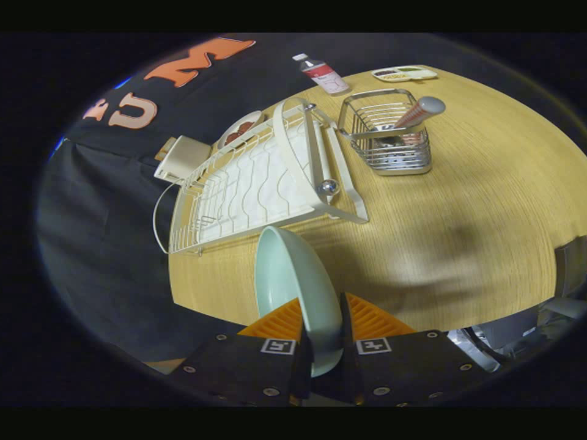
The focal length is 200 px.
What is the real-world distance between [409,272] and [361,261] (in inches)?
2.13

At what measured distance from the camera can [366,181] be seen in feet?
0.722

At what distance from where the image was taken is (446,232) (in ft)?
0.494

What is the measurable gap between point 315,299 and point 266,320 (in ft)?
0.104

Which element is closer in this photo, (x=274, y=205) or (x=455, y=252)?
(x=455, y=252)

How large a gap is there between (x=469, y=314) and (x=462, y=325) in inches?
0.60

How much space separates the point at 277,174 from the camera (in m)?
0.325

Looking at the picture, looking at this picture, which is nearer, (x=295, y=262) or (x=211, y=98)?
(x=295, y=262)

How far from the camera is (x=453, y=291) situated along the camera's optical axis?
0.132m

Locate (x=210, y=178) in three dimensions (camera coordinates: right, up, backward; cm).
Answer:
(-22.5, 12.7, -49.7)

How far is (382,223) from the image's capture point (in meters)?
0.196

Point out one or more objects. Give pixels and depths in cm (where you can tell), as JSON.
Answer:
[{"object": "white wire dish rack", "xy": [254, 183]}, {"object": "silver wire basket", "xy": [389, 137]}, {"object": "light wooden table", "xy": [474, 201], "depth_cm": 13.5}, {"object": "small bottle", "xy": [321, 73]}]

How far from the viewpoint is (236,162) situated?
0.430 m

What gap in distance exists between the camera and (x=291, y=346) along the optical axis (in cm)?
7.0

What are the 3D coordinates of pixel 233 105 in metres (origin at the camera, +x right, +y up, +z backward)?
(-0.228, 0.461, -0.573)

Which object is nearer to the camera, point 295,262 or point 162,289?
point 295,262

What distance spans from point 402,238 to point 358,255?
53 millimetres

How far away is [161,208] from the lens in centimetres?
91.0
